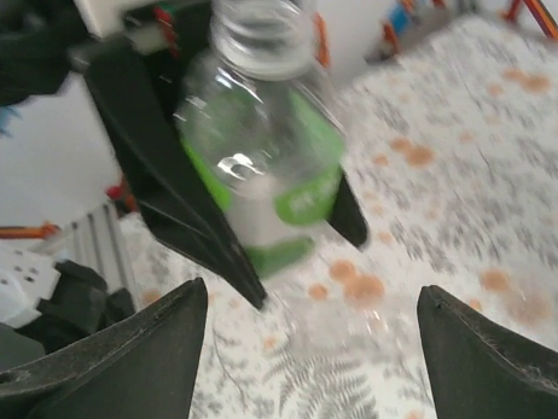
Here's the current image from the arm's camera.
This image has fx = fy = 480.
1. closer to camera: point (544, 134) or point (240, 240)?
point (240, 240)
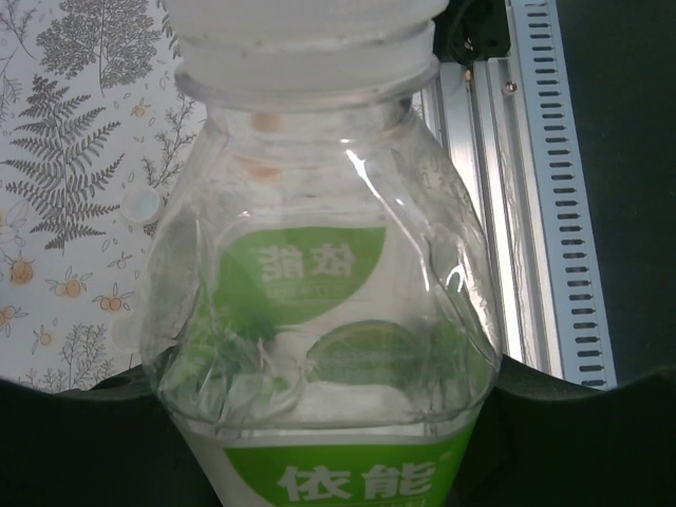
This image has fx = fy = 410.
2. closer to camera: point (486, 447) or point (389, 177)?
point (486, 447)
